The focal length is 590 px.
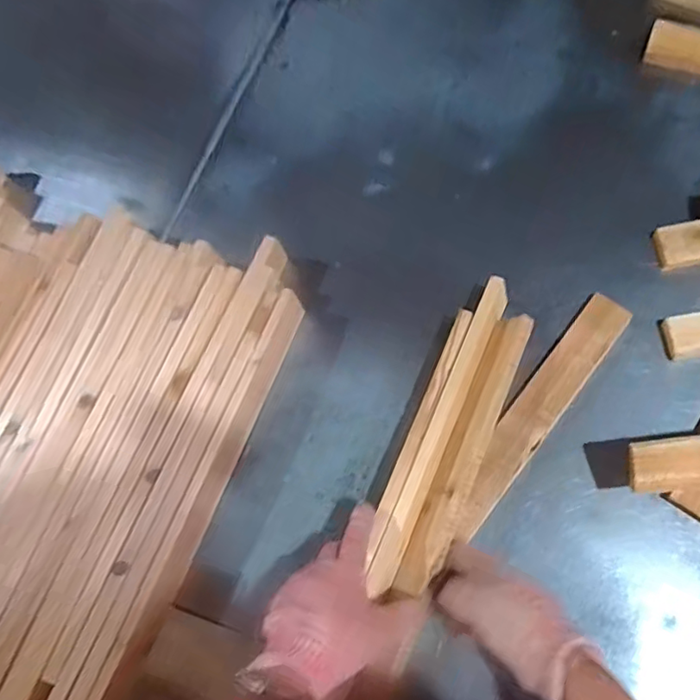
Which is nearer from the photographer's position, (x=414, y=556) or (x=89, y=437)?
(x=414, y=556)

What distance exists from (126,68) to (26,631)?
747 millimetres

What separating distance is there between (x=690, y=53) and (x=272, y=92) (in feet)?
1.78

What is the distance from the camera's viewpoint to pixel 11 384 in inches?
28.78

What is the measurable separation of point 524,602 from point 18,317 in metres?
0.64

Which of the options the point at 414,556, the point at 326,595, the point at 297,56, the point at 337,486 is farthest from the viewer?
the point at 297,56

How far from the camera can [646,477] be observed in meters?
0.51

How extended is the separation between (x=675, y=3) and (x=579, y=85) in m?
0.17

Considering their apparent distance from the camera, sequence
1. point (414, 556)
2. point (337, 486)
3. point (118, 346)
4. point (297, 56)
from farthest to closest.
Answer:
point (297, 56) > point (118, 346) > point (337, 486) > point (414, 556)

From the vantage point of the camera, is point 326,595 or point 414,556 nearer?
point 326,595

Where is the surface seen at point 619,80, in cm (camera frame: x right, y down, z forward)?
(35.4, -33.9, 78.8)

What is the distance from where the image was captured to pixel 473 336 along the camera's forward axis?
0.63m

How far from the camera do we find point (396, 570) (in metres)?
0.57

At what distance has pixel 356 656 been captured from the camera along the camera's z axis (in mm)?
464

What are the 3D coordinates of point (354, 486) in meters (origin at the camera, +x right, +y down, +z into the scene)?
(0.009, 0.154, 0.646)

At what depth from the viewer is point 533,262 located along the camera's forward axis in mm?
726

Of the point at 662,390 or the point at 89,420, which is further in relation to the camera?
the point at 89,420

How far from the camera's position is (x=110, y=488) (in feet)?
2.13

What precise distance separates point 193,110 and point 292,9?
0.19 m

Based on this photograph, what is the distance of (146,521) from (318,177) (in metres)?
0.46

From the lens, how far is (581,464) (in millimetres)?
595

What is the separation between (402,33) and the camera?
0.86 meters

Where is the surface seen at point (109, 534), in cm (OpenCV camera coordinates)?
(-23.7, 19.3, 62.6)
